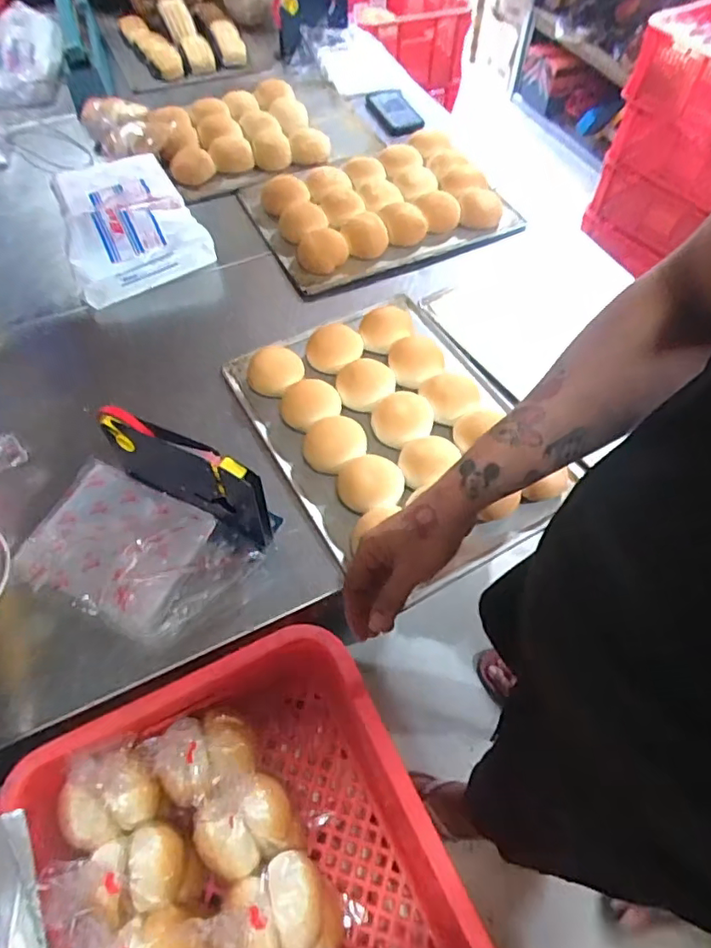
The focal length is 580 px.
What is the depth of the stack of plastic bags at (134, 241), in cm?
99.5
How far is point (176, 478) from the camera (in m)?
0.65
